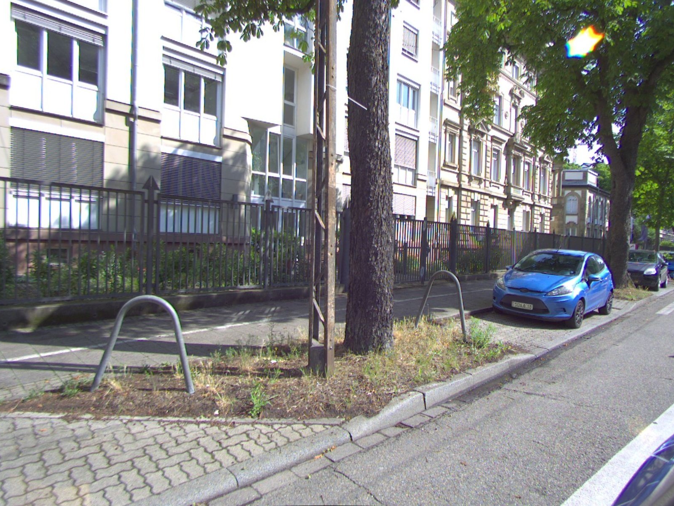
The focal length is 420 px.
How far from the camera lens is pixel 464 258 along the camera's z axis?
1547 cm

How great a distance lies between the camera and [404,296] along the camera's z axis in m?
10.2

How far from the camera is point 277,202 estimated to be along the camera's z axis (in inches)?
667

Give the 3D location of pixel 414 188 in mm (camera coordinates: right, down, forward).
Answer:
(4221, -3374, 22799)

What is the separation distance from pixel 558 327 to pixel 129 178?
11.8 metres

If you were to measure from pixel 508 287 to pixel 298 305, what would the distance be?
4.32 meters

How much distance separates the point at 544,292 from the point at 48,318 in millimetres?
8469

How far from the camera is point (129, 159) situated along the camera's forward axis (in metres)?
12.3

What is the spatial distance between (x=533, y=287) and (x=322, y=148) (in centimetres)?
598

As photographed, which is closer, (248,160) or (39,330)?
(39,330)

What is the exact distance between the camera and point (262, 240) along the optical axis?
28.7 feet

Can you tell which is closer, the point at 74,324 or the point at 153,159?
the point at 74,324

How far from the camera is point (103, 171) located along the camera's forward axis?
11801 mm

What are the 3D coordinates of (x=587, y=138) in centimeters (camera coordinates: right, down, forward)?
(763, -335, 1289)

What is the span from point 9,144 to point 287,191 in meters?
11.4

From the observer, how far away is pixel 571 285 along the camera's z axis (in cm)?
829

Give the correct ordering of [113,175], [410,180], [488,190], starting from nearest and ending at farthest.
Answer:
[113,175] < [410,180] < [488,190]

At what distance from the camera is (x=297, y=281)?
9.54m

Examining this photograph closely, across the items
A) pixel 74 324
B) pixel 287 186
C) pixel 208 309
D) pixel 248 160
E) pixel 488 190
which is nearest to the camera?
pixel 74 324

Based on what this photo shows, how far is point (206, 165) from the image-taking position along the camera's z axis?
14.1m

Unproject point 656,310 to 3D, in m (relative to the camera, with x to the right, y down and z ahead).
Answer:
(8.19, 1.40, 10.91)

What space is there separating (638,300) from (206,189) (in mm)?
13419

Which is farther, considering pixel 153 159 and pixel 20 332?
pixel 153 159
